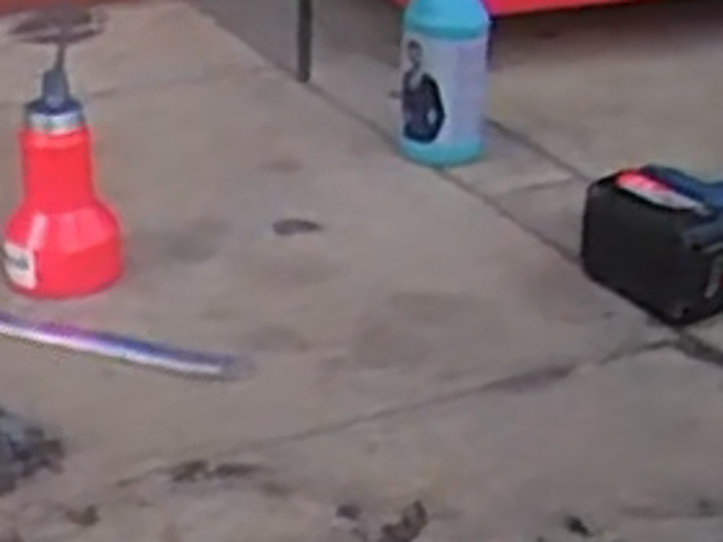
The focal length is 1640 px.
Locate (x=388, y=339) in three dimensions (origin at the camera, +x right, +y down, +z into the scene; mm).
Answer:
(18, 45, 1092)

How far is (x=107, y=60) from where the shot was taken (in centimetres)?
153.4

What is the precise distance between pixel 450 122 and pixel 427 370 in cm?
29.9

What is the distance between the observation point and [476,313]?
3.699 ft

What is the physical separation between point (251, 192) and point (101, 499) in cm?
37.7

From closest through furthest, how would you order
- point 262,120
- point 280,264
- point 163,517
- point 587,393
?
point 163,517 → point 587,393 → point 280,264 → point 262,120

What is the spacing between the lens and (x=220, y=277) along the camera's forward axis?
112.6cm

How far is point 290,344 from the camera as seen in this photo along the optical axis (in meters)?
1.066

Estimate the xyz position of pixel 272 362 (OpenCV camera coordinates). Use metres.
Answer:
(-0.056, 0.058, 1.044)

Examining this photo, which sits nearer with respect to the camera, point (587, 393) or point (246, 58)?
point (587, 393)

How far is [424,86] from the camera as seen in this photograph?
1.292 metres

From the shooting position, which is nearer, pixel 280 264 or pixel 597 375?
pixel 597 375

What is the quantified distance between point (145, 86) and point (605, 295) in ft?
1.886

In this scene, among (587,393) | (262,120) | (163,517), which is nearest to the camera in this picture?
(163,517)

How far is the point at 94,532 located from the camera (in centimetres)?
88.9

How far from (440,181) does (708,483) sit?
47.3cm

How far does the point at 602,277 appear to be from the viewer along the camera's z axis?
3.662 ft

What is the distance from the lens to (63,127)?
1.092 m

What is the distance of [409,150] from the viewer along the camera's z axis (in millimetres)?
1369

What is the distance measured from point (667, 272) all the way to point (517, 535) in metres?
0.247

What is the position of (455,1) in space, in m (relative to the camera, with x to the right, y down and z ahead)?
(0.072, -0.208, 1.262)

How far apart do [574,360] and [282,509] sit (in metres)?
0.247

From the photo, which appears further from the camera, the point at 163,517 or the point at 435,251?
the point at 435,251
